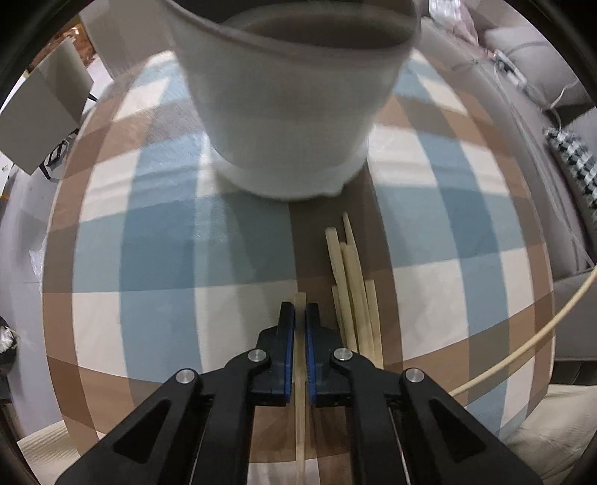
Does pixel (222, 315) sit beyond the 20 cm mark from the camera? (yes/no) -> No
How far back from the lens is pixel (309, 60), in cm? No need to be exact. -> Approximately 6 cm
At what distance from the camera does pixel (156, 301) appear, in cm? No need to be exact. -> Approximately 13 cm
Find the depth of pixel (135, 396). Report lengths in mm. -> Approximately 112 mm
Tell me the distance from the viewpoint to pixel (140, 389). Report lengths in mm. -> Approximately 115 mm
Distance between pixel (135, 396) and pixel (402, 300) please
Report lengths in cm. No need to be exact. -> Approximately 20 cm
